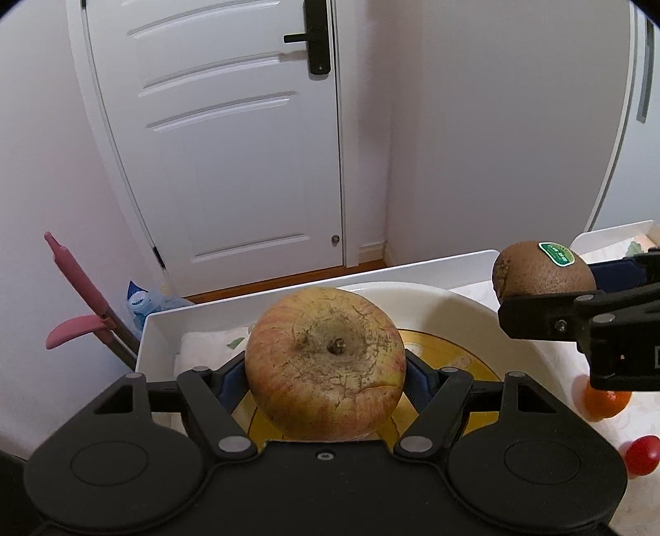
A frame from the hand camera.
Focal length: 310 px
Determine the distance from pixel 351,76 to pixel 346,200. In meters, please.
About 0.481 m
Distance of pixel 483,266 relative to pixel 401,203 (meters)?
About 0.916 m
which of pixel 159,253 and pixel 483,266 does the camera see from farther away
Pixel 159,253
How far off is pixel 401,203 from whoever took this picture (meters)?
About 1.079 m
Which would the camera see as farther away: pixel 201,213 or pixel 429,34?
Pixel 201,213
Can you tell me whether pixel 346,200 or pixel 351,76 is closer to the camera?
Pixel 351,76
